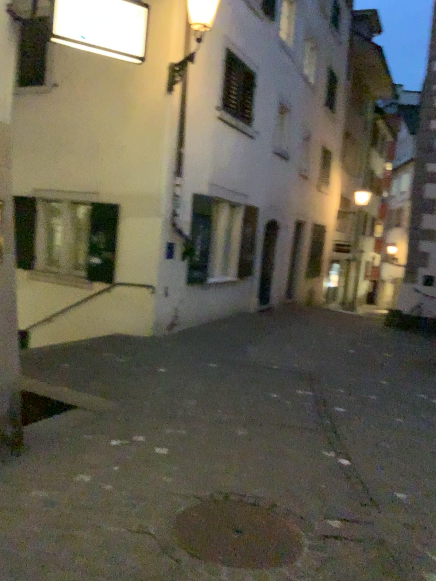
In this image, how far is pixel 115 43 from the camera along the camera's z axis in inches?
147

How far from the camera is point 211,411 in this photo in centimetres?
478

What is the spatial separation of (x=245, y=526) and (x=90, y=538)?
84 cm

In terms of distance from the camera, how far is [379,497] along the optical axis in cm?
327

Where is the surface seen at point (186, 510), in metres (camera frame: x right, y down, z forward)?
(-0.18, 1.30, 2.78)

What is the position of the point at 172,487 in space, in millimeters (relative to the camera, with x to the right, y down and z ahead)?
(-280, 1283, 3053)

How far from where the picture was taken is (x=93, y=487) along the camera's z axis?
2.93m

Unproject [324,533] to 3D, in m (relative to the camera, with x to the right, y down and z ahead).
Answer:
(0.61, 1.40, 2.73)

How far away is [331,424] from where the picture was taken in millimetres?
4699

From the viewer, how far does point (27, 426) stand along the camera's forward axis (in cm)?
403

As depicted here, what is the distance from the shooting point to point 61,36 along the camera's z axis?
3572 millimetres

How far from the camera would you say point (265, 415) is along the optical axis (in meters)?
4.82

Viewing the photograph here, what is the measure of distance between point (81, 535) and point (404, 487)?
2250 millimetres

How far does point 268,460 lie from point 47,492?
64.8 inches

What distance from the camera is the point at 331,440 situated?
428 centimetres
